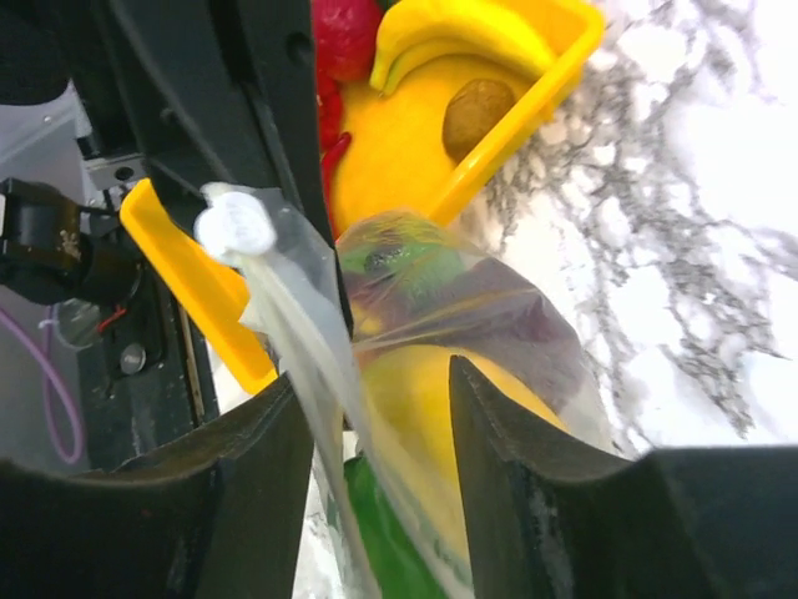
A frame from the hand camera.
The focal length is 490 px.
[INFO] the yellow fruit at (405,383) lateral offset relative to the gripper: Right 0.7 cm
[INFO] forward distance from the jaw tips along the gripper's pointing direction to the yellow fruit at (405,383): 1.2 cm
